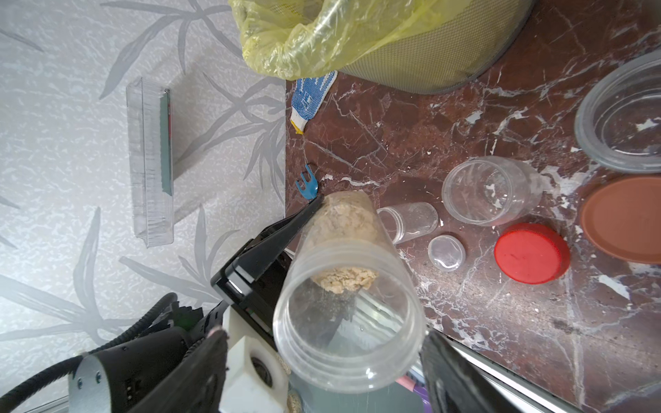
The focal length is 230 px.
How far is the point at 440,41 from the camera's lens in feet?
0.797

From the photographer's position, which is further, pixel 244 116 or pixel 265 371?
pixel 244 116

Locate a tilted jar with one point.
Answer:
[357, 257]

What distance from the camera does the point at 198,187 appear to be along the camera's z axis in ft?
2.286

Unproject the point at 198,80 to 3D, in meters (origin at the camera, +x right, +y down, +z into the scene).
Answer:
(-0.351, -0.334, 0.653)

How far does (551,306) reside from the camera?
0.970ft

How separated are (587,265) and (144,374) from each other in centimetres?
44.8

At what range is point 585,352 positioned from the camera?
0.276 meters

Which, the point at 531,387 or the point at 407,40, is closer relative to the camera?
the point at 407,40

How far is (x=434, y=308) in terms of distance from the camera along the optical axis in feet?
1.366

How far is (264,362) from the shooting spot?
126 mm

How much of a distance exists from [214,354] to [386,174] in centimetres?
43.8

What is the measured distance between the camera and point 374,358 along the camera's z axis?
105mm

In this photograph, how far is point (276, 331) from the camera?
10.3 centimetres

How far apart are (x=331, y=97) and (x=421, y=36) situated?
0.372m

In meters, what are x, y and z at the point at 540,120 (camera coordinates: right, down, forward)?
(0.272, -0.102, 0.289)

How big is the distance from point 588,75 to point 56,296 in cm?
101.5
